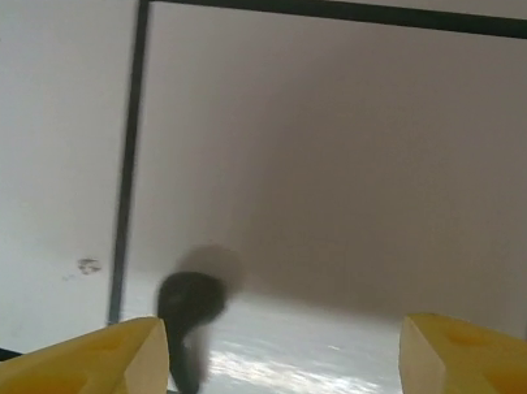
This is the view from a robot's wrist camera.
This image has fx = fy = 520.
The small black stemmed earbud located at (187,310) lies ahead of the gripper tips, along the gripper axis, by twenty-four millimetres.
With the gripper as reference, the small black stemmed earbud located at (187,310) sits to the left.
